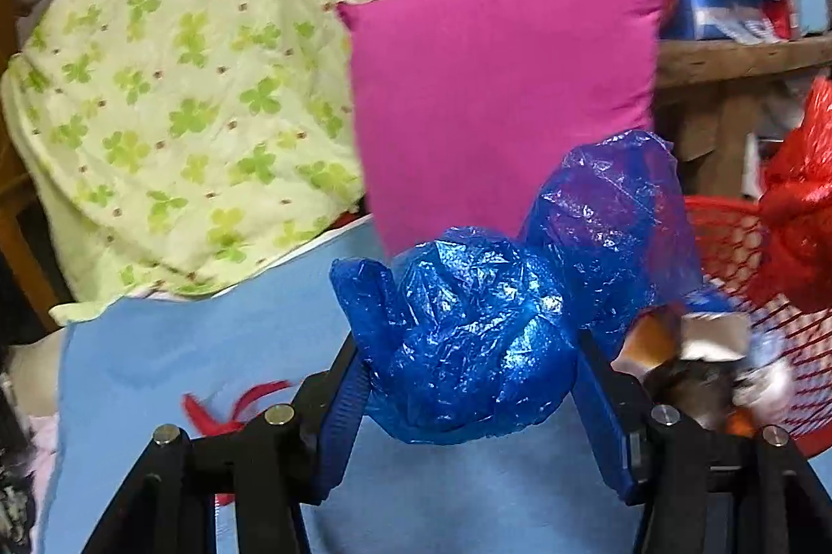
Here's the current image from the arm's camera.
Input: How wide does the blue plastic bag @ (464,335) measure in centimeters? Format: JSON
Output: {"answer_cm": 5.5}
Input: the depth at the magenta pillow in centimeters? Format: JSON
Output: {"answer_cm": 32.4}
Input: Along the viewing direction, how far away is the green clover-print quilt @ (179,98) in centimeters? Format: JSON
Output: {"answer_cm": 74.8}
